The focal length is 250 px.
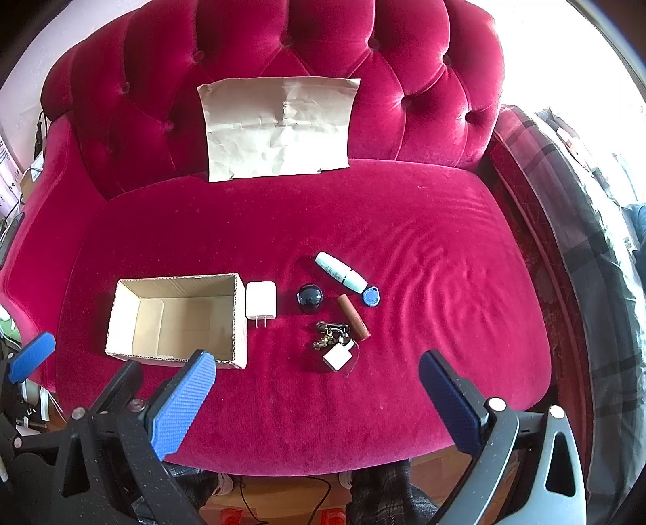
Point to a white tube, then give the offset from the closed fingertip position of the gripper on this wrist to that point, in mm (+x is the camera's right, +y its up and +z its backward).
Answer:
(341, 273), offset (31, 45, -249)

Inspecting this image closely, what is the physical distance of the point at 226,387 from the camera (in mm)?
315

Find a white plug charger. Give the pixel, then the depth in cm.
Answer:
(261, 301), 35.2 cm

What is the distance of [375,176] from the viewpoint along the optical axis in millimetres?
503

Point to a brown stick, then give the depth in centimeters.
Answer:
(353, 317), 35.9 centimeters

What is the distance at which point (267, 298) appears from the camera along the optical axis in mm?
355

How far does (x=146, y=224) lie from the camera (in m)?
0.431

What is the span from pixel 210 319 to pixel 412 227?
390mm

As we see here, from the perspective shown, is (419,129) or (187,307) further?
(419,129)

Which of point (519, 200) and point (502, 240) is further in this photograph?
point (519, 200)

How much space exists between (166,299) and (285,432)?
0.921 feet

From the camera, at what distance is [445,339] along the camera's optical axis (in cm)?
36.7

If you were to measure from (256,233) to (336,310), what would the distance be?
0.194m

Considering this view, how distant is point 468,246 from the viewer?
17.39 inches

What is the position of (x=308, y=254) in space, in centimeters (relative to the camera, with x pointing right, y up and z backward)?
(-1.9, 4.0, -41.2)

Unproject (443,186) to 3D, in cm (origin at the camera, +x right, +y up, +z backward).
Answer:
(28.9, 21.6, -50.7)

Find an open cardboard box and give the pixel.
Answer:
[178, 319]

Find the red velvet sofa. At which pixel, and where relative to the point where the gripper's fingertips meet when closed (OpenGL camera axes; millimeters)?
[283, 226], offset (-67, 129, -304)

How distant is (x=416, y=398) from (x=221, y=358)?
11.52 inches

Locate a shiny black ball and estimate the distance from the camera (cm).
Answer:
(310,298), 34.5 cm

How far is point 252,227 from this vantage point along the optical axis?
0.431 m

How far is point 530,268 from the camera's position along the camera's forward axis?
598 millimetres

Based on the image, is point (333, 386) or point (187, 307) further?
point (187, 307)
